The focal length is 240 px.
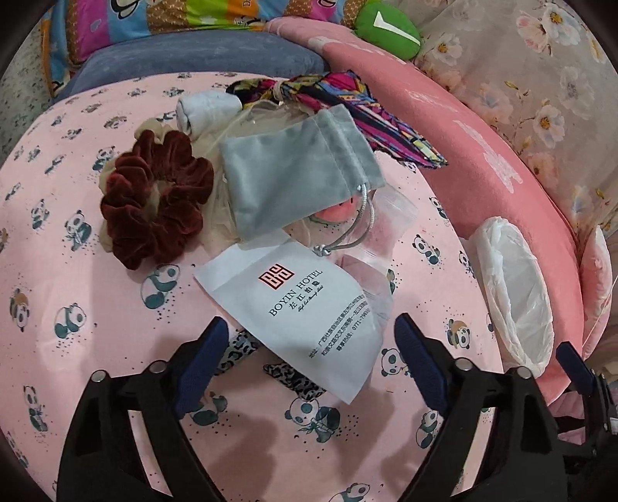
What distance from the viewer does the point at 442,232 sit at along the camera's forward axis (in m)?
0.243

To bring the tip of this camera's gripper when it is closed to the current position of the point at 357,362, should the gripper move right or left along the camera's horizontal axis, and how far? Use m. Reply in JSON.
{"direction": "right", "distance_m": 0.022}

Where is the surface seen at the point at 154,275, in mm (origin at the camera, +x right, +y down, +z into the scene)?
(-100, 16, 130)

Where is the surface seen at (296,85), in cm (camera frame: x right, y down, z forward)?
(-1.1, -13.5, 16.0)

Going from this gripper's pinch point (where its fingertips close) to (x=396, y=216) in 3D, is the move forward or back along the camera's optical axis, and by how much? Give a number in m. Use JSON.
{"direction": "forward", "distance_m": 0.047}

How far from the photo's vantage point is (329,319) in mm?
110

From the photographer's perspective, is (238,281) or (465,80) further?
(465,80)

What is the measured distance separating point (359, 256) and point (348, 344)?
0.095 meters

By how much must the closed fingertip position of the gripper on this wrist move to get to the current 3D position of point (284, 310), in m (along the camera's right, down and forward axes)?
(-0.012, -0.005, -0.015)

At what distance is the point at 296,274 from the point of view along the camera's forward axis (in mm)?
132

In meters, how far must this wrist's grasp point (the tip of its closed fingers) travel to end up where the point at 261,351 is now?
0.038

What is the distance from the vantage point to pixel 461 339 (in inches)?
7.02

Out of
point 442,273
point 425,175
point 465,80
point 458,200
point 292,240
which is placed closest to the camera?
point 292,240

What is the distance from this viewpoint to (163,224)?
12.5cm

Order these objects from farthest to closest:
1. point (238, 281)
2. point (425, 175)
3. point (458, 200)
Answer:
point (425, 175)
point (458, 200)
point (238, 281)

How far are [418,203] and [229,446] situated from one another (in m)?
0.290

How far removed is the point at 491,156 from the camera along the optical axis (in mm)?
410

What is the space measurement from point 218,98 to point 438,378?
24.6 cm

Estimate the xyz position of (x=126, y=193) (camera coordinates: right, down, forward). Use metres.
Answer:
(-0.096, -0.030, 0.095)

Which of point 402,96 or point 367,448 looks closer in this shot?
point 367,448

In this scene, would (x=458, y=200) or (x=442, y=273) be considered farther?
(x=458, y=200)

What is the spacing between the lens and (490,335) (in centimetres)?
19.2

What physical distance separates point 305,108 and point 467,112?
32.76 inches

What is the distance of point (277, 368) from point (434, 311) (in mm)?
142

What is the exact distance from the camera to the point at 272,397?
0.118 meters

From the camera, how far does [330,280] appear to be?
12.8 centimetres

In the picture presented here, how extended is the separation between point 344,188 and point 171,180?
0.109m
